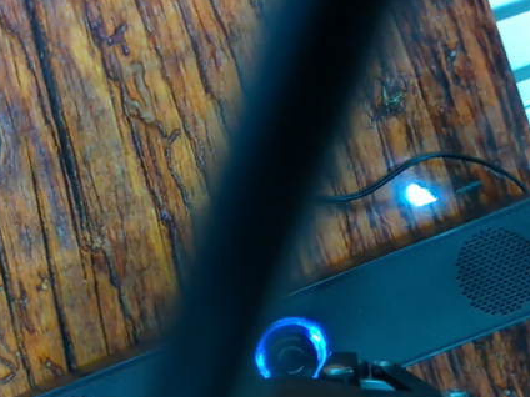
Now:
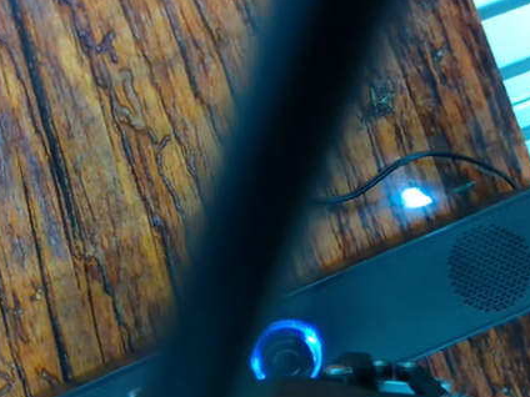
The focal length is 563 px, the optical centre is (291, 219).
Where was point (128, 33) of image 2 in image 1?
[140, 25]
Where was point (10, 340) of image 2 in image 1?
[16, 329]
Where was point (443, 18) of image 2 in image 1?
[457, 18]
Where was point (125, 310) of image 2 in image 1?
[131, 302]
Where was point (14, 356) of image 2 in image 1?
[19, 345]
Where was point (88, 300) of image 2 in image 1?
[94, 291]
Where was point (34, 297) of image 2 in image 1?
[40, 287]
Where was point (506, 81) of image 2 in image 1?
[520, 84]
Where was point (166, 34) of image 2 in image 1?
[179, 27]
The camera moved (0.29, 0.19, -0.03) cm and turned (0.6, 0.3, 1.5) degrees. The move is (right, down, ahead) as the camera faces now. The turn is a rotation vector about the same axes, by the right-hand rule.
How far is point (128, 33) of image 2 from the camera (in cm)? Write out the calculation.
Match in image 1: (140, 25)
Lens distortion: small
Without the rotation = (140, 25) rotated by (-0.6, -0.3, -1.5) degrees = (132, 35)
Parallax in x = 132 − 128 = 4 px, too small to triangulate
Depth by eye ≈ 34.7 cm
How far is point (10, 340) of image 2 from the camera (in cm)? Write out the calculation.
Match in image 1: (16, 329)
Lens distortion: small
Without the rotation = (16, 329) rotated by (-0.6, -0.3, -1.5) degrees = (15, 343)
Parallax in x = 15 − 10 = 5 px, too small to triangulate
Depth by eye ≈ 34.1 cm
